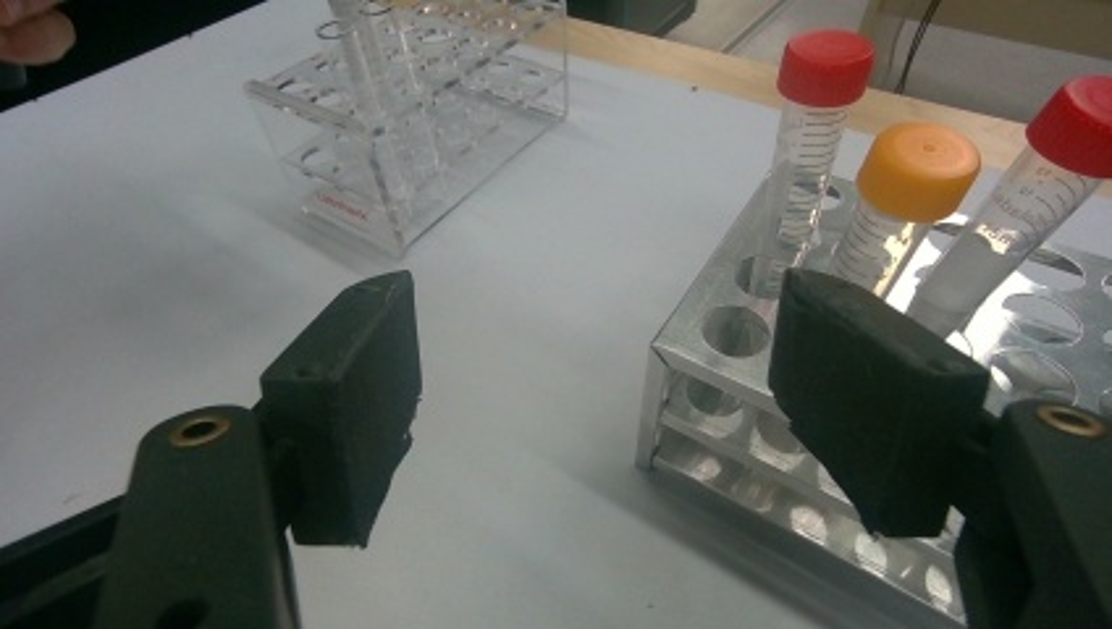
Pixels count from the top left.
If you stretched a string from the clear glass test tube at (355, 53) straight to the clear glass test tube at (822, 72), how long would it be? 19.4 cm.
